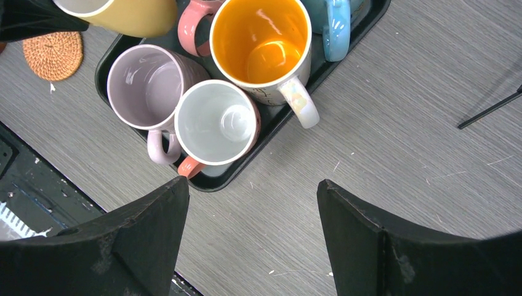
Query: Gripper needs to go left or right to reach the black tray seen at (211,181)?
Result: Left.
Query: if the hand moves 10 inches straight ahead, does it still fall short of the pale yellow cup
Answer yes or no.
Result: No.
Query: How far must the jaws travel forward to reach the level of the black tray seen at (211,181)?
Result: 4.7 inches.
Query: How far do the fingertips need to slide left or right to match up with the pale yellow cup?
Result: 4.2 inches left.
